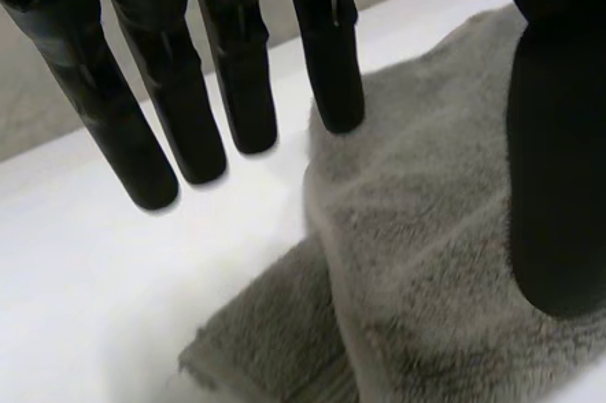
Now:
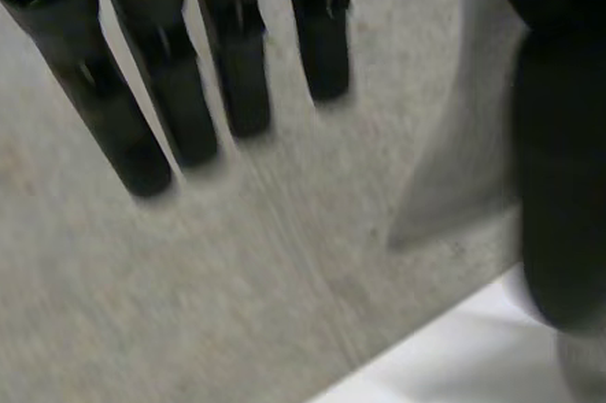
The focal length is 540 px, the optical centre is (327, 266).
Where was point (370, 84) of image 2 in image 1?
out of view
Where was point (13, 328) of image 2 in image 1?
out of view
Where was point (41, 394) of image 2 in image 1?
out of view
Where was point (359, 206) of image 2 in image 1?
out of view
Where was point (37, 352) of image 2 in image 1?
out of view
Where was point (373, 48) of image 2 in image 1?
out of view
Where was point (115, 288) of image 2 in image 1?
out of view
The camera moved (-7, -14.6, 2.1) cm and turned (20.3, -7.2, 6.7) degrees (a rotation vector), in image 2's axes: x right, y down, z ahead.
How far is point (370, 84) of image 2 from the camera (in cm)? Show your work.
In image 1: out of view, so can't triangulate
Estimated depth: about 70.8 cm
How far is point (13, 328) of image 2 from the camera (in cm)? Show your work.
In image 1: out of view, so can't triangulate
Estimated depth: about 56.5 cm
